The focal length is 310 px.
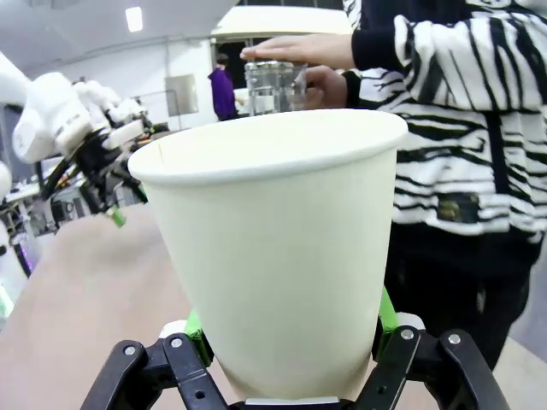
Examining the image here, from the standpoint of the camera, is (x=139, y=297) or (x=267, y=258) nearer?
(x=267, y=258)

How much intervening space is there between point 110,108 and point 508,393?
304.9cm

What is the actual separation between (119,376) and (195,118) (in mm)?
6331

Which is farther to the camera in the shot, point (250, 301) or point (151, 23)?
point (151, 23)

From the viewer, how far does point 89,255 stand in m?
0.616

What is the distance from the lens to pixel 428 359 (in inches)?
3.20

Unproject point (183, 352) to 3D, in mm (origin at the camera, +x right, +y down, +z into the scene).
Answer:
(-29, 45, 89)

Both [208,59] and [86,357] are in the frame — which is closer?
[86,357]

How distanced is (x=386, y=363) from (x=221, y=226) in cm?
6.2

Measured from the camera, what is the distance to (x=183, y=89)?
5668mm

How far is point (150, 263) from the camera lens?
0.563m

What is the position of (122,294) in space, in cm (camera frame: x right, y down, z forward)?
(-25.4, 13.9, 47.0)

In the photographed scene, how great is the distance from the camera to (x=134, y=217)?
2.663ft

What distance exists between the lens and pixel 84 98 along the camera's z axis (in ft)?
6.142

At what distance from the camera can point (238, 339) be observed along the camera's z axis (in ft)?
0.273

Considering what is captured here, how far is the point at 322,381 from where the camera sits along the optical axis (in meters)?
0.091

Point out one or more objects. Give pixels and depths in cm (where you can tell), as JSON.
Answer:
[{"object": "cup", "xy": [282, 240], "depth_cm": 6.4}, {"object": "small dark label", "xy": [461, 207]}]

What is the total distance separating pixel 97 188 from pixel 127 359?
506 mm
